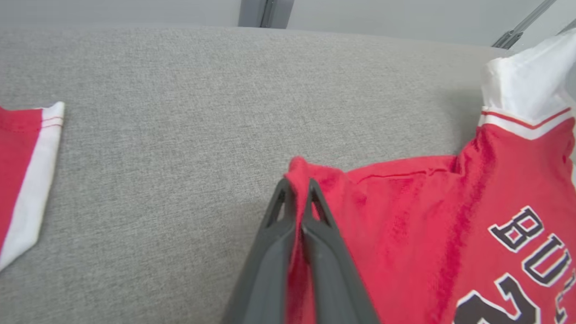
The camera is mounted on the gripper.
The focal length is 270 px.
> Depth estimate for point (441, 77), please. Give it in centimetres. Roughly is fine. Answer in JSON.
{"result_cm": 32}
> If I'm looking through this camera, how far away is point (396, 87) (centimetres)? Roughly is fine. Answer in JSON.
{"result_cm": 28}
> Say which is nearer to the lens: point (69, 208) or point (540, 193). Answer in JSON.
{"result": "point (69, 208)"}
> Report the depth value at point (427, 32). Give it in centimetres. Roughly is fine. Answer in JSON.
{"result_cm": 83}
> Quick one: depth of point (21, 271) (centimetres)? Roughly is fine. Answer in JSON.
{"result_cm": 12}
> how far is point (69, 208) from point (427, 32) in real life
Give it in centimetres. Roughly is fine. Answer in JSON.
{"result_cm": 99}
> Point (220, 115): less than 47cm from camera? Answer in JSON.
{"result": true}
